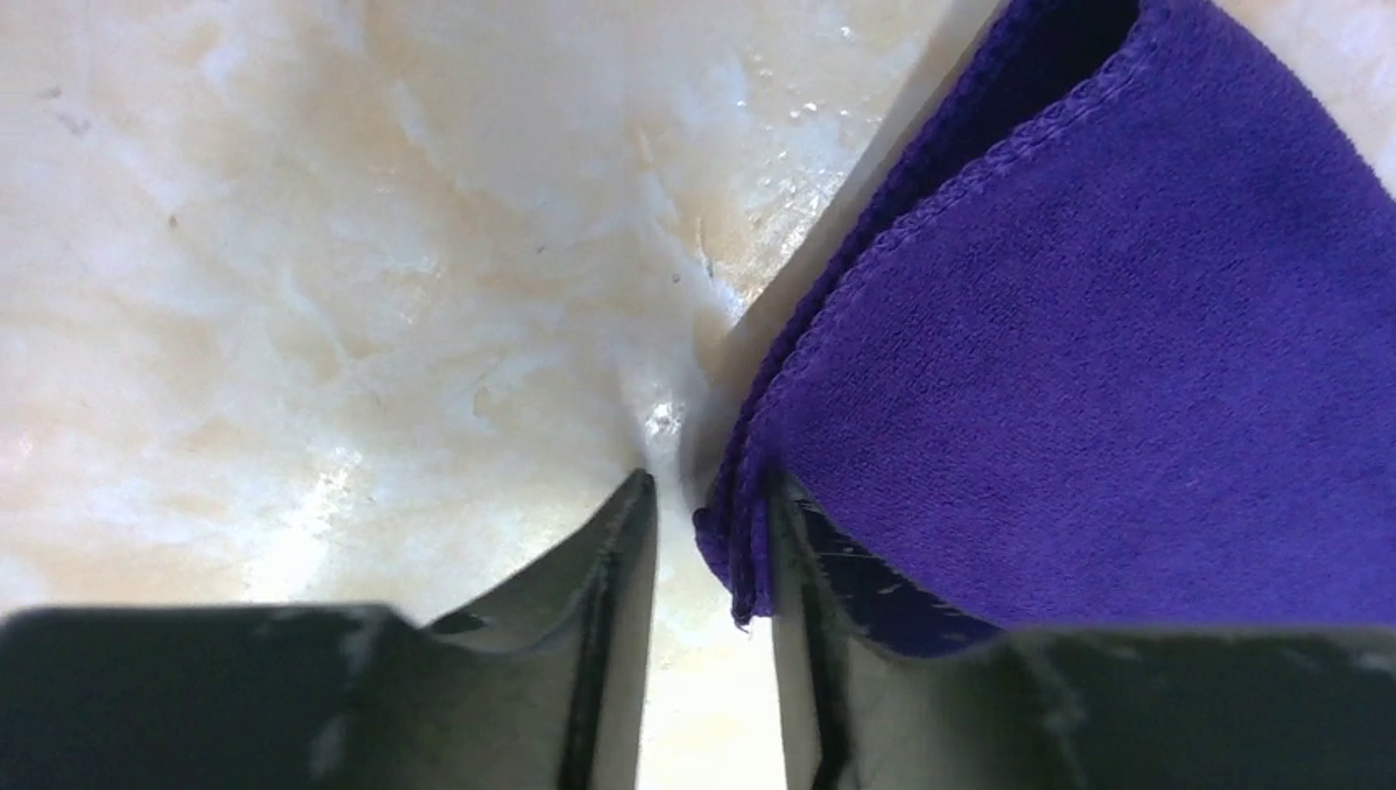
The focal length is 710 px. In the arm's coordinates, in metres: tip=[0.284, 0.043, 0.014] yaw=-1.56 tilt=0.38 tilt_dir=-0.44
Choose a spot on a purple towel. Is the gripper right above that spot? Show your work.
Purple towel: at (1074, 395)
Where the gripper would land: (706, 475)
Gap right in the picture ≈ 0.082 m
Gap up in the picture ≈ 0.013 m
Picture right, in the arm's axes = (cos(yaw), sin(yaw)) = (cos(-1.56), sin(-1.56)) = (0.011, -1.000)
Picture up, in the arm's axes = (-sin(yaw), cos(yaw)) = (1.000, 0.011)
Move = gap right × picture right + gap up × picture up = 0.082 × (0.011, -1.000) + 0.013 × (1.000, 0.011) = (0.014, -0.082) m
New position = tip + move = (0.284, 0.043) + (0.014, -0.082) = (0.298, -0.039) m
Length of the move = √(0.014² + (-0.082)²) = 0.083 m
Lined up (within 0.02 m)? 0.083 ≥ 0.02, so no
